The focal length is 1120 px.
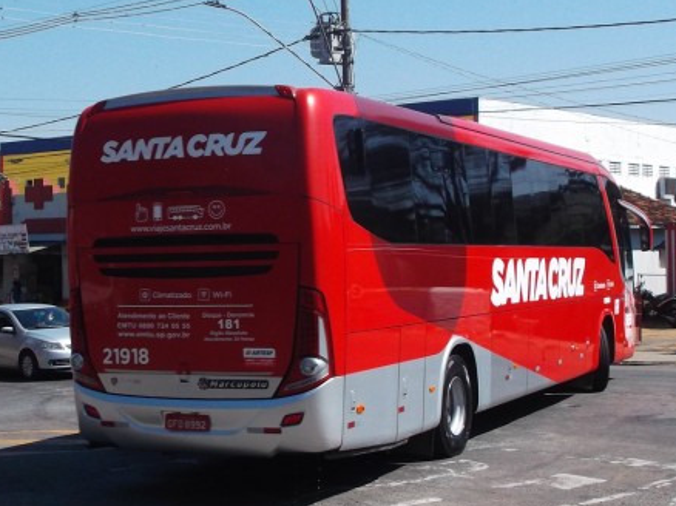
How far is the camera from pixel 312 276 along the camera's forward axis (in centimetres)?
889

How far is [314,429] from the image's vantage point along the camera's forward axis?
8.84 metres

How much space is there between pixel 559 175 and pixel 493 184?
9.49ft

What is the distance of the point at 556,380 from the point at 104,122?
24.7ft

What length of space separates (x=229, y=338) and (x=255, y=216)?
1.01 metres

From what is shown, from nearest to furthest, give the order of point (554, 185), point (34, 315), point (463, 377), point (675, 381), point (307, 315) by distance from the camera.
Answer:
point (307, 315)
point (463, 377)
point (554, 185)
point (675, 381)
point (34, 315)

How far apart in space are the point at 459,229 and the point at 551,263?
3444mm

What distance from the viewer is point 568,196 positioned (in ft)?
51.1

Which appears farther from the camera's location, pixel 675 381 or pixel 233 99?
pixel 675 381

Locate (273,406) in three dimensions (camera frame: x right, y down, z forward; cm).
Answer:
(-51, 122, 891)

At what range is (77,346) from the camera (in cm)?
997

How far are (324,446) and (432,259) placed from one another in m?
2.67

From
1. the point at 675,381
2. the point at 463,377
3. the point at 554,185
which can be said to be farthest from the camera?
the point at 675,381

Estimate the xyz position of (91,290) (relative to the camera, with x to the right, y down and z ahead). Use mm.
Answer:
(-2170, 333, 9832)

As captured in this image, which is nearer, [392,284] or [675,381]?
[392,284]

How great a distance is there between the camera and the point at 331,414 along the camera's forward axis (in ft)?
29.2

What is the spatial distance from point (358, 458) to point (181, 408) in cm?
279

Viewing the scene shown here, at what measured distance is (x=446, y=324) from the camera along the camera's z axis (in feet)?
36.5

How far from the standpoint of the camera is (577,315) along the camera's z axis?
1587 centimetres

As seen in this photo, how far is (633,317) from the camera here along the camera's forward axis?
1942 centimetres

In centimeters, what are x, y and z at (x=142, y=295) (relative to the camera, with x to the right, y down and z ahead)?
(-166, 36, 950)

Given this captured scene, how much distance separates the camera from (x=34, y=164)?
49.2m

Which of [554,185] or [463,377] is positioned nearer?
[463,377]
